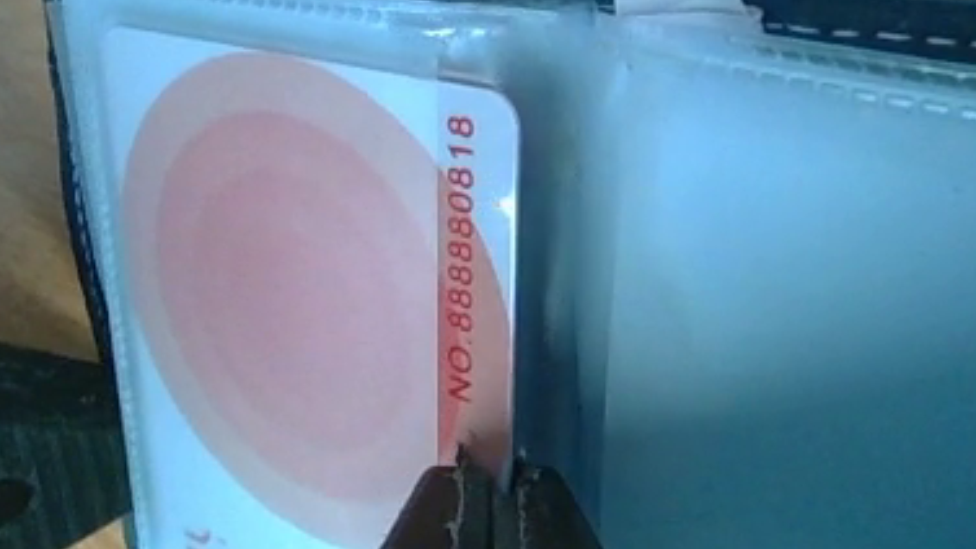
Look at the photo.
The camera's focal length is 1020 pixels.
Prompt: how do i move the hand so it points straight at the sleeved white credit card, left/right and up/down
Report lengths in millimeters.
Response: left: 19 mm; up: 20 mm

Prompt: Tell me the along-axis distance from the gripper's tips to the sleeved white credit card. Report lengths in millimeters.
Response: 17 mm

